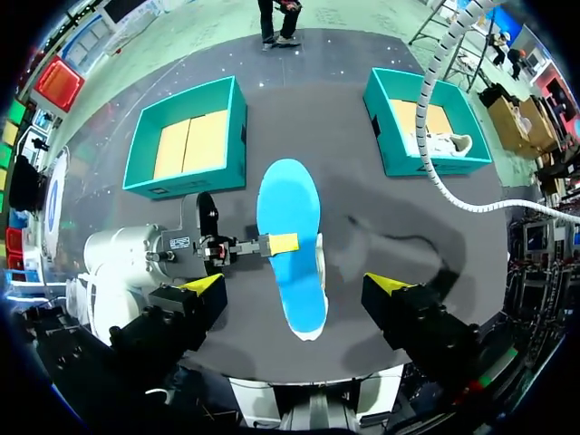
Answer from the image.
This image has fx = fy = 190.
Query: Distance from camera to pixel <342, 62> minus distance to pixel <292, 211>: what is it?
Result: 123.5 cm
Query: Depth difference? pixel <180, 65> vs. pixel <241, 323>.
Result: 125.0 cm
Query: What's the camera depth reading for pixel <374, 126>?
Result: 51.1 cm
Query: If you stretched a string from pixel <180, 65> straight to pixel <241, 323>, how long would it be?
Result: 291.6 cm
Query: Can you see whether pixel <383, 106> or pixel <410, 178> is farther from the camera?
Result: pixel <410, 178>
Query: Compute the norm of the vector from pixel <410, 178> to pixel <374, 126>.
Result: 18.8 cm
